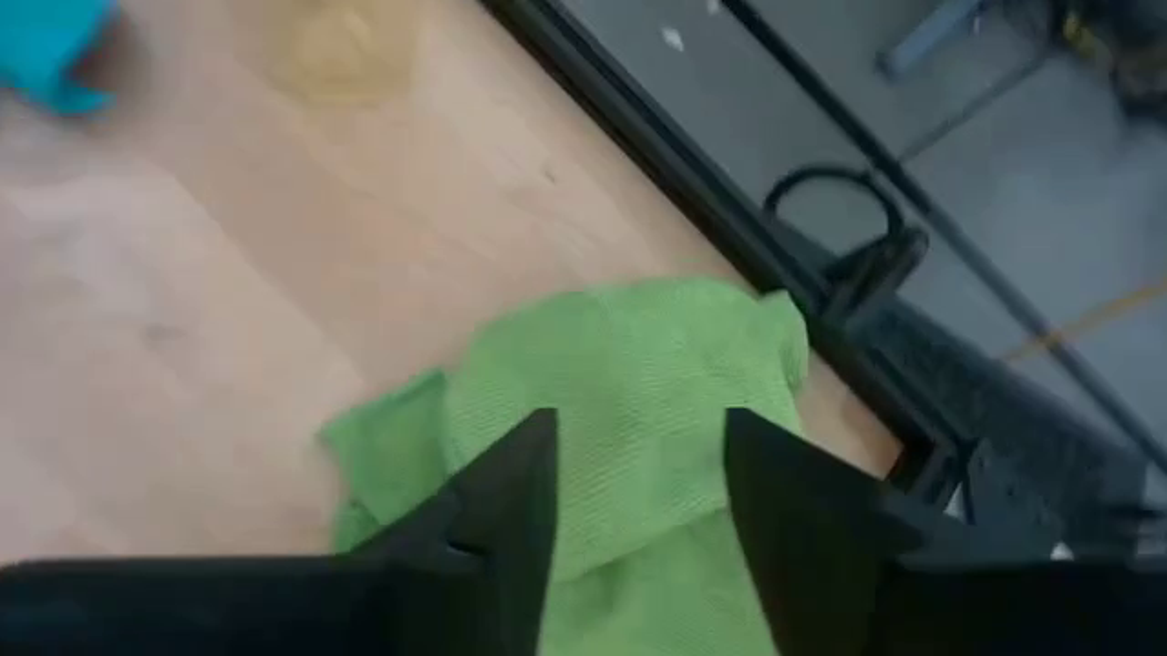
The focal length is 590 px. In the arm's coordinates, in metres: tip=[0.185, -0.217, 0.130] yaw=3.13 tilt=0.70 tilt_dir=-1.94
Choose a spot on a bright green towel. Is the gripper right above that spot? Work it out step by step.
Bright green towel: at (620, 356)
Where the gripper would land: (516, 472)
Offset right in the picture ≈ 0.022 m
Offset up in the picture ≈ 0.034 m
Picture right, in the arm's axes = (cos(yaw), sin(yaw)) = (cos(3.13), sin(3.13)) = (-1.000, 0.012)
Picture up, in the arm's axes = (-sin(yaw), cos(yaw)) = (-0.012, -1.000)
Move = offset right × picture right + offset up × picture up = 0.022 × (-1.000, 0.012) + 0.034 × (-0.012, -1.000) = (-0.022, -0.034) m
Goal = tip + move = (0.185, -0.217) + (-0.022, -0.034) = (0.163, -0.251) m
Distance to move = √((-0.022)² + (-0.034)²) = 0.040 m
Lined up (within 0.02 m)? 0.040 ≥ 0.02, so no
